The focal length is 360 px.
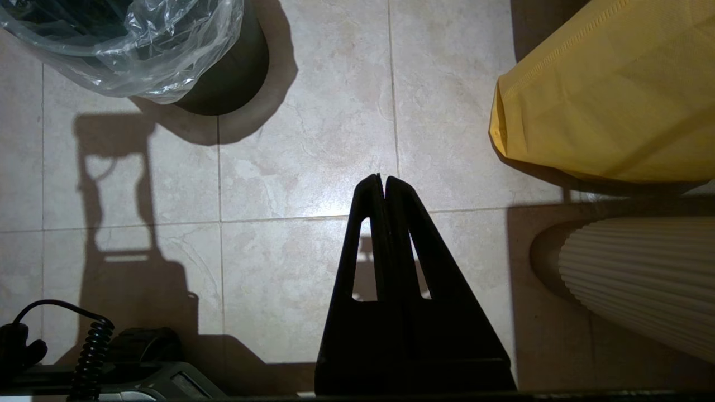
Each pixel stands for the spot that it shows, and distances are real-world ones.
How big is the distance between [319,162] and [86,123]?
16.30 inches

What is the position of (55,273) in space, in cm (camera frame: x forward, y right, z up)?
(61.3, -52.1, -12.3)

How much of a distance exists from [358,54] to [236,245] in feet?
1.274

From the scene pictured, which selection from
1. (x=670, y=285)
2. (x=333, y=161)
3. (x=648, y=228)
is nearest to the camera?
(x=670, y=285)

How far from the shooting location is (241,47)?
1.547ft

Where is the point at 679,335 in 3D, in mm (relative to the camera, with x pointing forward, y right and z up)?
(318, 288, -119)

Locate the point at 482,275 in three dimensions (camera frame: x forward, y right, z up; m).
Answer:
(0.606, 0.209, -0.124)

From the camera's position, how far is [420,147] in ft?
2.010

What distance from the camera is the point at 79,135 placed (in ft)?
2.045

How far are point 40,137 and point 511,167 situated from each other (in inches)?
32.23

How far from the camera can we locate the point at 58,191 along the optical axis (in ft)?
2.031

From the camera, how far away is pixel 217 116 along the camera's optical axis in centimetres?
62.1

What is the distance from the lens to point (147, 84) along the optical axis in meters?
0.364

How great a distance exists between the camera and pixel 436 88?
61.4 centimetres

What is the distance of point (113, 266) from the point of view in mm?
612

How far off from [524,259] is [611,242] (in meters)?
0.196

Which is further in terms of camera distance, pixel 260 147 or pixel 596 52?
pixel 260 147

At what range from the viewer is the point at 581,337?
604 mm

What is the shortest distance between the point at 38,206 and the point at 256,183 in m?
0.382

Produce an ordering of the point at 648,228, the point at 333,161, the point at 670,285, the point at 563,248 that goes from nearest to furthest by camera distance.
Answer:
the point at 670,285, the point at 648,228, the point at 563,248, the point at 333,161

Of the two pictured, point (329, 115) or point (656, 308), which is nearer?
point (656, 308)

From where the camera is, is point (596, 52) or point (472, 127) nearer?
point (596, 52)

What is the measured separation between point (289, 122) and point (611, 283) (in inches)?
20.20
